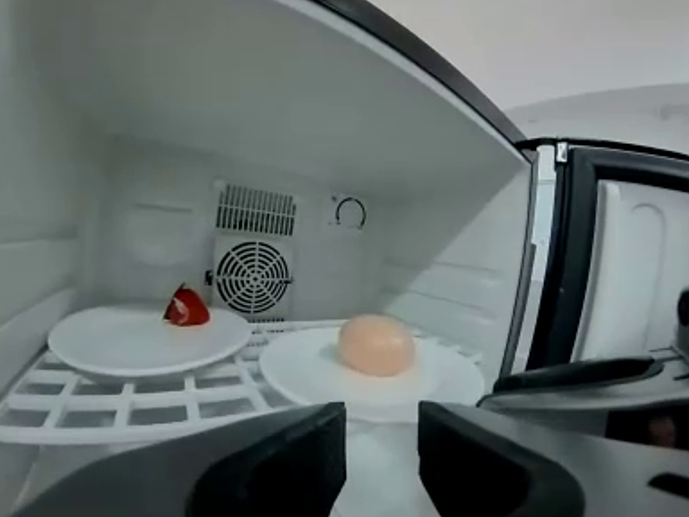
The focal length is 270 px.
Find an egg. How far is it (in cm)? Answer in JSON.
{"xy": [377, 343], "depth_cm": 17.4}
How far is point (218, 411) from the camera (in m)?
0.125
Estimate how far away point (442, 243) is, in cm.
30.1
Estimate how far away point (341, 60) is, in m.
0.118
